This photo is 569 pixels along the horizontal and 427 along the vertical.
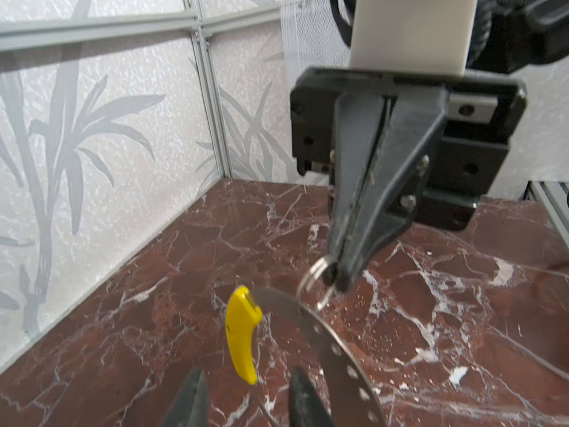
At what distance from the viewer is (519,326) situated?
0.402 m

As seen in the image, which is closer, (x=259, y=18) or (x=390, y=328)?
(x=390, y=328)

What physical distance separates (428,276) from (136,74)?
65.3 cm

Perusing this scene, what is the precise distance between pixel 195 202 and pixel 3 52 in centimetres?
44.8

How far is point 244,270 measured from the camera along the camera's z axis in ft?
1.706

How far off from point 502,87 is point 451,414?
309 mm

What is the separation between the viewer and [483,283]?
0.462 metres

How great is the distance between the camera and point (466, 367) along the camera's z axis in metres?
0.361

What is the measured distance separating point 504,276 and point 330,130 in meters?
0.436

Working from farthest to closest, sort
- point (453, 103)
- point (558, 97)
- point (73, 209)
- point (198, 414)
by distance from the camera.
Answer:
point (558, 97) → point (73, 209) → point (453, 103) → point (198, 414)

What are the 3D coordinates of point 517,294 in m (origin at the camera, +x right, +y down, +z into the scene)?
(0.309, 0.102, 0.443)

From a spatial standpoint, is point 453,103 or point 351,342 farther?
point 351,342

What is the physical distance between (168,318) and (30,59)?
16.95 inches

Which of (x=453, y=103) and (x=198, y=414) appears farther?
(x=453, y=103)

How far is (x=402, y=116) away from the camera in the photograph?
13.3 cm

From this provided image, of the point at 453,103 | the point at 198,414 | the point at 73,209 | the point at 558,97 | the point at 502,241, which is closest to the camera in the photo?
the point at 198,414

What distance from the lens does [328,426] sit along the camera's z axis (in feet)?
0.230

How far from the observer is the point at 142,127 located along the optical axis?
626 millimetres

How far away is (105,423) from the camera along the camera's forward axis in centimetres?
31.9

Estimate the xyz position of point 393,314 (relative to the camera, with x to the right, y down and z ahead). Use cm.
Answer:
(14.4, 12.8, 42.6)

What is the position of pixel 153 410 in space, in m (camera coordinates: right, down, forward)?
(-0.154, 0.215, 0.330)

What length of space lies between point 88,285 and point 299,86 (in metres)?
0.562

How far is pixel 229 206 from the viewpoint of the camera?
713 mm
